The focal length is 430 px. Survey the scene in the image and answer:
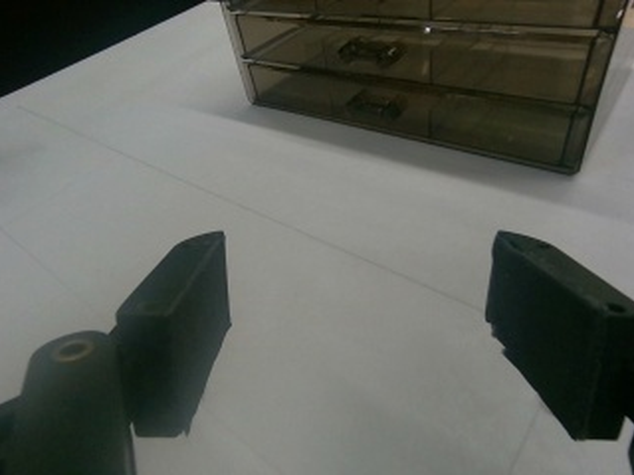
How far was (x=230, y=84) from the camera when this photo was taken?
1.227 feet

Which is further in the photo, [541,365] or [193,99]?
[193,99]

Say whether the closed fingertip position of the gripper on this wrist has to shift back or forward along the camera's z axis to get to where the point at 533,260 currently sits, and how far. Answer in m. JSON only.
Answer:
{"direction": "back", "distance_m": 0.027}

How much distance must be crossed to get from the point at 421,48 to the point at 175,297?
0.659 feet

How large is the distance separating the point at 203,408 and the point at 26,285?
136 mm

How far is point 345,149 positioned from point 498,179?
0.092 metres

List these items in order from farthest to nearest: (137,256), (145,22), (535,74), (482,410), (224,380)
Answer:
(145,22)
(137,256)
(535,74)
(224,380)
(482,410)

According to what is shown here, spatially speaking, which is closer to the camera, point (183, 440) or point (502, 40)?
point (183, 440)

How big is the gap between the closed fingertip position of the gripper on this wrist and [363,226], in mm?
106

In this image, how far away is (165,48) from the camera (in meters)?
0.473

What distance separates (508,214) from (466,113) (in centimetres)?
6.2

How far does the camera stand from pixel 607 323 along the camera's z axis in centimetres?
6.7

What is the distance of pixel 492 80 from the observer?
0.688 ft

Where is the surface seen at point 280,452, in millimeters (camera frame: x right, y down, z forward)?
(-12, 73, 145)

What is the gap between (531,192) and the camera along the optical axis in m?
0.213

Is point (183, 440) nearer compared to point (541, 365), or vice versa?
point (541, 365)

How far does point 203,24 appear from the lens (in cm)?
51.4

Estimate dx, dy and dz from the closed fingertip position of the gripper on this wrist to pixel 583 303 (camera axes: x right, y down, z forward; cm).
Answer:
(3.5, 0.3, -4.2)

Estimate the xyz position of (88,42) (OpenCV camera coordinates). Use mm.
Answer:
(-273, -233, 510)

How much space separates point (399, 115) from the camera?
0.256 metres

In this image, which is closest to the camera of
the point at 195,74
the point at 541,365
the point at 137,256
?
the point at 541,365

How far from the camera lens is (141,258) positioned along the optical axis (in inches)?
8.96

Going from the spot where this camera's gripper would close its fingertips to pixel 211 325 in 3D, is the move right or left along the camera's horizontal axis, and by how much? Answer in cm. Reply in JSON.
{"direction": "left", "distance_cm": 3.1}

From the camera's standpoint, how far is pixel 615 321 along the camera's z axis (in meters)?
0.066

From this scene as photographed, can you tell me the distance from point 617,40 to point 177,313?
19.7 centimetres

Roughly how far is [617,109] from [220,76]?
1.007 ft

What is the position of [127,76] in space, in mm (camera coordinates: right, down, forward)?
(-189, -161, 429)
